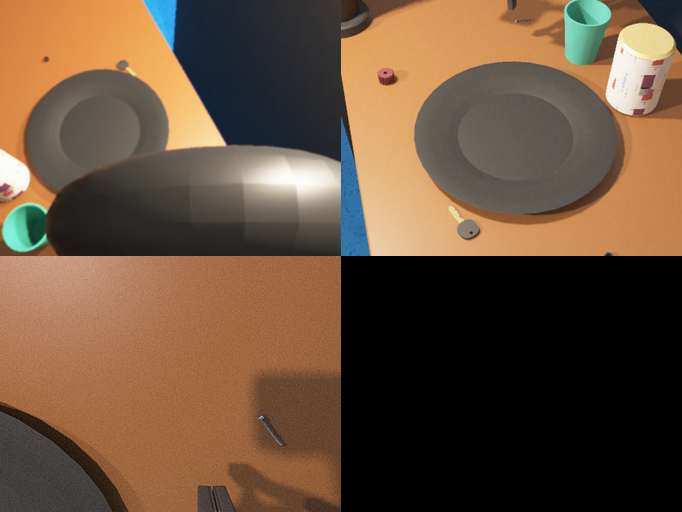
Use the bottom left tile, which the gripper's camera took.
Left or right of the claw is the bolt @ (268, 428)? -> right
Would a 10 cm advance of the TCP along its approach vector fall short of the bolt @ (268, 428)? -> no
